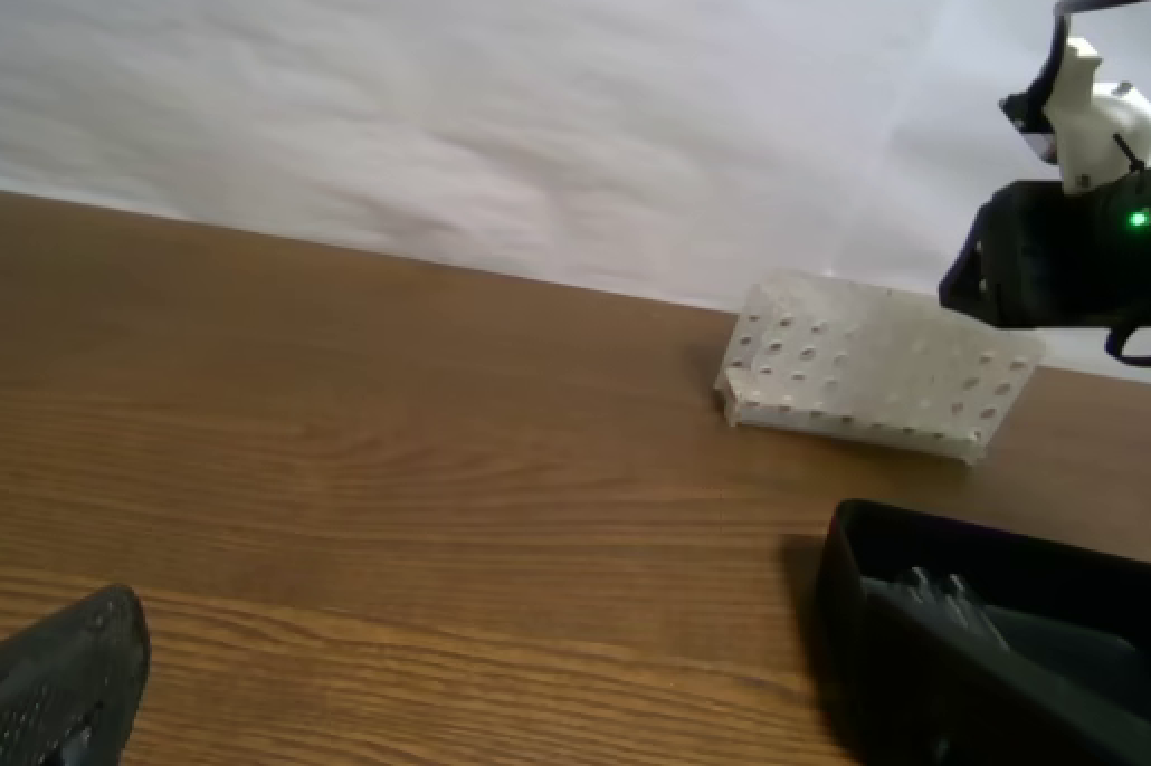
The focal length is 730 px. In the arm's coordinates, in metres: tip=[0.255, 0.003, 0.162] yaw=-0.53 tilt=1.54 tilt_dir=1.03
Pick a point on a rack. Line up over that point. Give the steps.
Rack: at (872, 369)
Spot straight below the gripper: below the image
Gap right in the image ≈ 0.243 m
Gap up in the image ≈ 0.355 m
Image right, in the arm's axes = (cos(yaw), sin(yaw)) = (cos(-0.53), sin(-0.53)) = (0.863, -0.506)
Image up, in the arm's axes = (-sin(yaw), cos(yaw)) = (0.506, 0.863)
Move = gap right × image right + gap up × image up = 0.243 × (0.863, -0.506) + 0.355 × (0.506, 0.863) = (0.389, 0.183) m
Target = tip + move = (0.255, 0.003) + (0.389, 0.183) = (0.644, 0.186) m
Length of the move = √(0.389² + 0.183²) = 0.430 m
Lined up before the move (within 0.02 m)? 0.430 ≥ 0.02, so no
